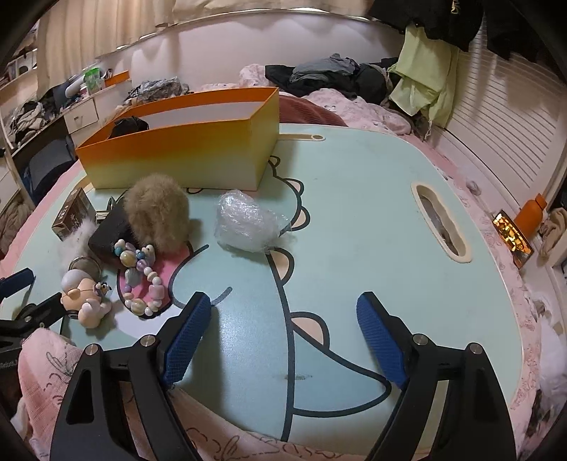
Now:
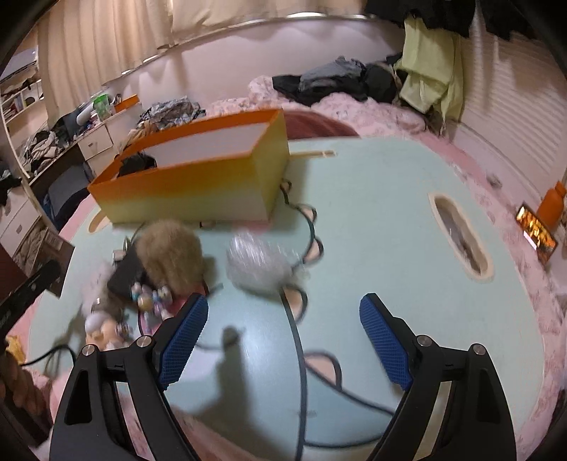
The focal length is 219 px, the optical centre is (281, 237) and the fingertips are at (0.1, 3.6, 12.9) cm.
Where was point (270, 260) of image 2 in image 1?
[262, 218]
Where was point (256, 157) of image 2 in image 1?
[253, 125]
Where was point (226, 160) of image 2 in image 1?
[224, 122]
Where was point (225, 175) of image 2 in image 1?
[220, 140]
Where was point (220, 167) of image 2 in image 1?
[215, 131]
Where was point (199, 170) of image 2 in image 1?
[194, 133]
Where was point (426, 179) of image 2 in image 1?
[410, 171]
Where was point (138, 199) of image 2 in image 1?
[126, 163]
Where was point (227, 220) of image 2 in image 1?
[214, 188]
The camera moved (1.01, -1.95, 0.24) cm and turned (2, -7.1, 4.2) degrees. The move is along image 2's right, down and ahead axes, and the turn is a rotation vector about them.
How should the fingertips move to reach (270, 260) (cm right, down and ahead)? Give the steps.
Same point in image 1: (262, 218)
Lens distortion: small
Corrected for the turn = (262, 218) rotated by (-2, 7.1, -4.2) degrees = (288, 226)
Disparity in y = 226 - 260 = -34 px
Pixels from centre = 226 - 237 = -11 px
Depth = (focal length * move down - pixels from centre * move ahead) / disparity = (219 * (-1.95) - (-11) * 0.24) / (-34) = (-427.05 - (-2.64)) / (-34) = -424.41 / (-34) = 12.5 cm
Right of the camera = (x - centre x) * depth / focal length = (270 - 281) * 12.5 / 219 = -0.6 cm
Down from the camera = (y - centre y) * depth / focal length = (260 - 237) * 12.5 / 219 = 1.3 cm
Offset = (right, down, depth) - fingertips = (-0.6, 1.3, 12.5) - (0.1, 3.6, 12.9) = (-0.7, -2.3, -0.4) cm
Between the fingers? no
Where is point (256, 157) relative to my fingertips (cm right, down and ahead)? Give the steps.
Same point in image 1: (253, 125)
Lens distortion: too large to triangulate
Depth by eye: about 14.8 cm
Right of the camera: about -1.8 cm
Down from the camera: about -5.7 cm
Offset = (right, down, depth) - fingertips = (-1.8, -5.7, 14.8) - (0.1, 3.6, 12.9) = (-1.9, -9.3, 1.9) cm
Between the fingers? no
